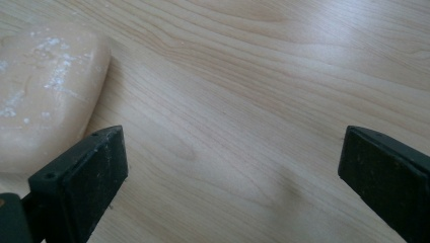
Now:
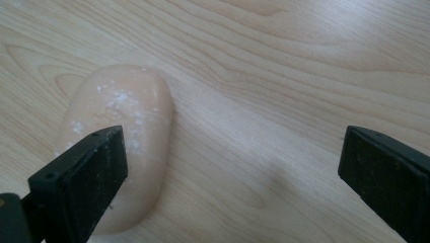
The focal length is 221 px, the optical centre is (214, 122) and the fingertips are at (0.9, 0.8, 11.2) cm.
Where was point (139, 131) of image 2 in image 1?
[65, 71]
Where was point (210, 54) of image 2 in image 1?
[158, 25]
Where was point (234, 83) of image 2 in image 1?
[177, 49]
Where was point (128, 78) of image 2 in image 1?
[64, 28]
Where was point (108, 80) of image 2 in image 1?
[43, 28]
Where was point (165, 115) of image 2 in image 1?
[97, 63]
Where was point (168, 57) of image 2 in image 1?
[117, 26]
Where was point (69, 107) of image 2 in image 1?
[1, 52]
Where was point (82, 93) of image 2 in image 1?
[15, 38]
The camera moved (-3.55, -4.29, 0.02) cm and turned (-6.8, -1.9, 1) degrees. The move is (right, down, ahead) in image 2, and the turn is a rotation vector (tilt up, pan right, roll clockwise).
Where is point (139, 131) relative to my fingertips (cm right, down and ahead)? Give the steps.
Same point in image 1: (65, 71)
Lens distortion: small
Without the rotation = (65, 71) rotated by (6.8, 1.9, -1) degrees = (69, 47)
Shift in y = 47 - 131 = -84 px
Pixels from centre = 47 - 122 = -75 px
Depth = (focal length * move down - pixels from centre * move ahead) / shift = (221 * (-4.29) - (-75) * 0.02) / (-84) = (-948.09 - (-1.5)) / (-84) = -946.59 / (-84) = 11.3 cm
Right of the camera = (x - centre x) * depth / focal length = (139 - 214) * 11.3 / 221 = -3.8 cm
Down from the camera = (y - centre y) * depth / focal length = (131 - 122) * 11.3 / 221 = 0.5 cm
From the fingertips = (right, down, depth) - fingertips = (-3.8, 0.5, 11.3) - (0.9, 0.8, 11.2) = (-4.7, -0.3, 0.1) cm
Between the fingers? maybe
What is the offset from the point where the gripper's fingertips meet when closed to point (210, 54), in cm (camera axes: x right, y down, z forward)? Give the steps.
Same point in image 1: (158, 25)
Lens distortion: small
Without the rotation = (158, 25) rotated by (6.8, 1.9, -1) degrees = (161, -6)
Shift in y = -6 - 54 = -60 px
Pixels from centre = -6 - 122 = -128 px
Depth = (focal length * move down - pixels from centre * move ahead) / shift = (221 * (-4.29) - (-128) * 0.02) / (-60) = (-948.09 - (-2.56)) / (-60) = -945.53 / (-60) = 15.8 cm
Right of the camera = (x - centre x) * depth / focal length = (210 - 214) * 15.8 / 221 = -0.3 cm
Down from the camera = (y - centre y) * depth / focal length = (54 - 122) * 15.8 / 221 = -4.9 cm
From the fingertips = (right, down, depth) - fingertips = (-0.3, -4.9, 15.8) - (0.9, 0.8, 11.2) = (-1.2, -5.7, 4.6) cm
Between the fingers? no
